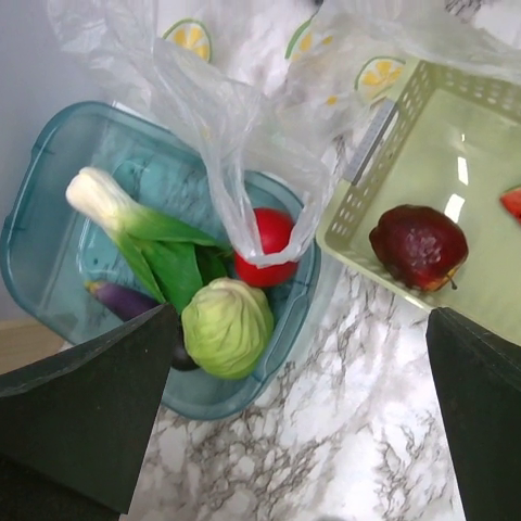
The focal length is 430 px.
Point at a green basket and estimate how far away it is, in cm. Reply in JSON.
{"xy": [406, 114], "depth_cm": 40.8}
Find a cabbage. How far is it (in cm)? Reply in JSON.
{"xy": [227, 327], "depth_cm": 39.1}
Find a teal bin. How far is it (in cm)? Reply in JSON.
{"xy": [37, 250], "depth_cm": 52.1}
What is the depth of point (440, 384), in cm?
13.4
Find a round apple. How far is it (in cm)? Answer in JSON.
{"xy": [417, 248], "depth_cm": 37.2}
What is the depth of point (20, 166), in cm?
48.0
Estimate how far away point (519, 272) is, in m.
0.411
